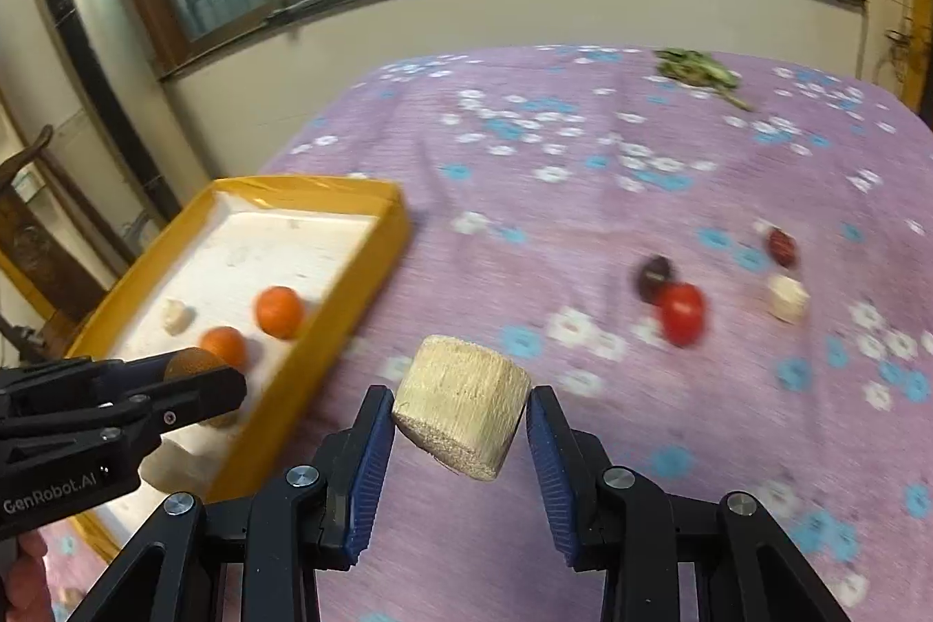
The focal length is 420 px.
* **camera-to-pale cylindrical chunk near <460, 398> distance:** 0.105 m
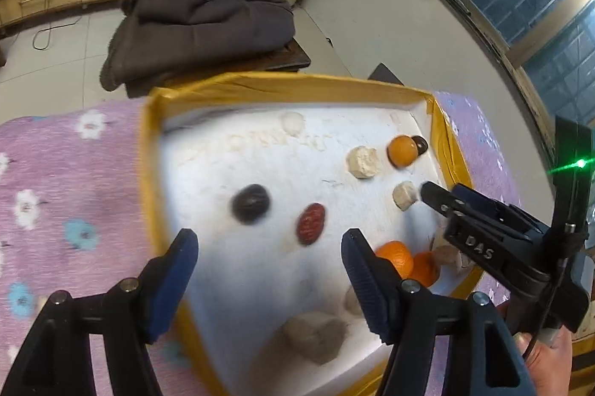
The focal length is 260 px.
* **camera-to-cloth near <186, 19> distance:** 0.498 m
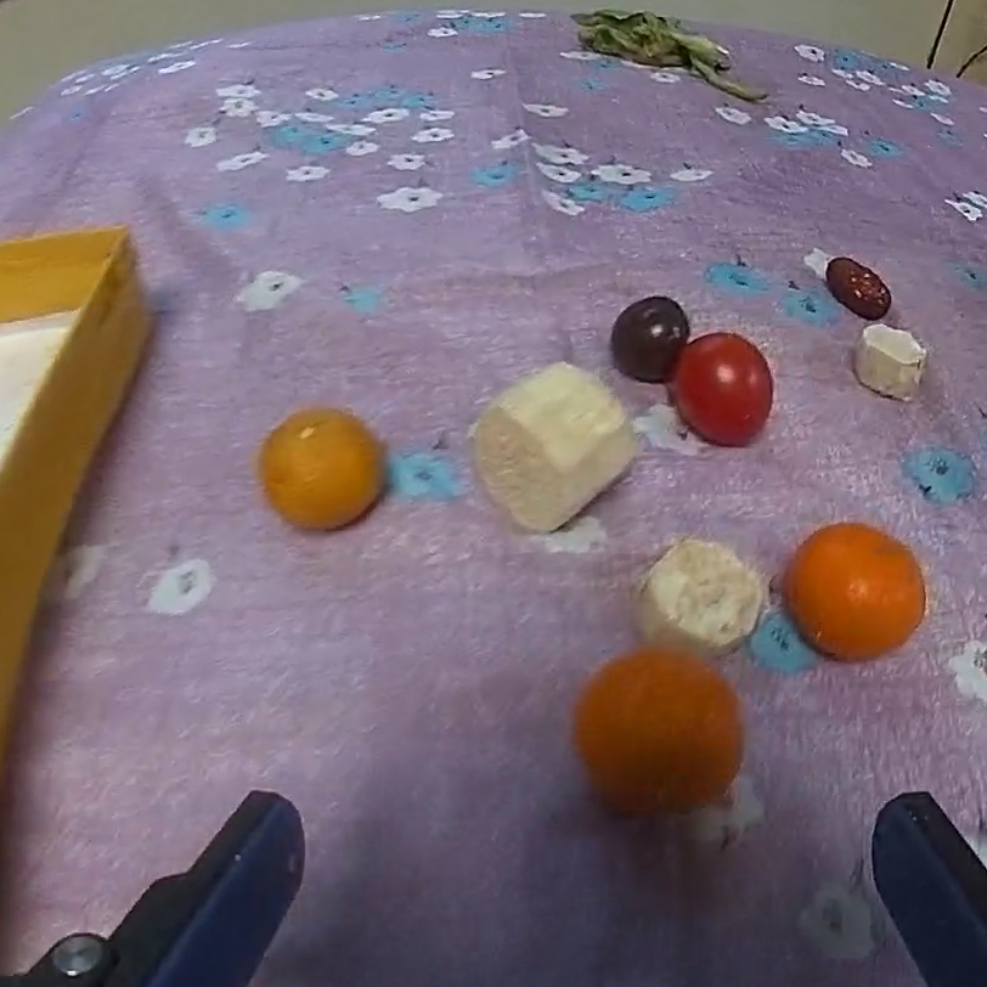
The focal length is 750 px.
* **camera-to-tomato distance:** 0.201 m
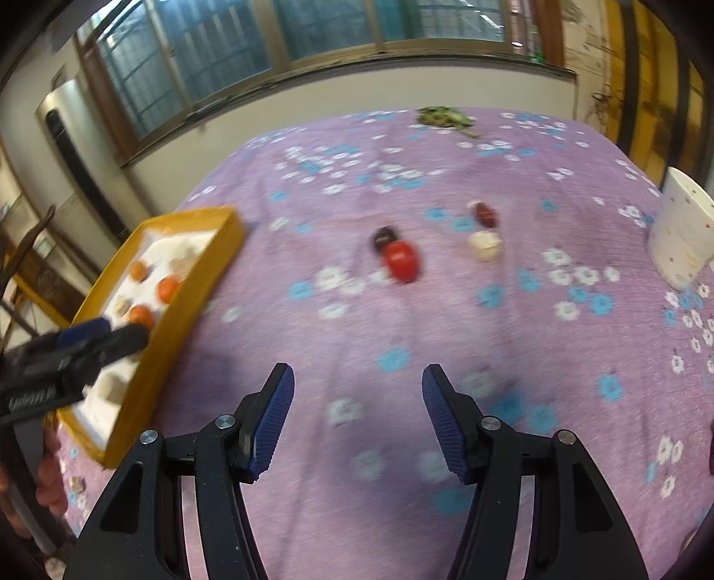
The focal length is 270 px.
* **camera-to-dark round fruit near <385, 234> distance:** 0.224 m
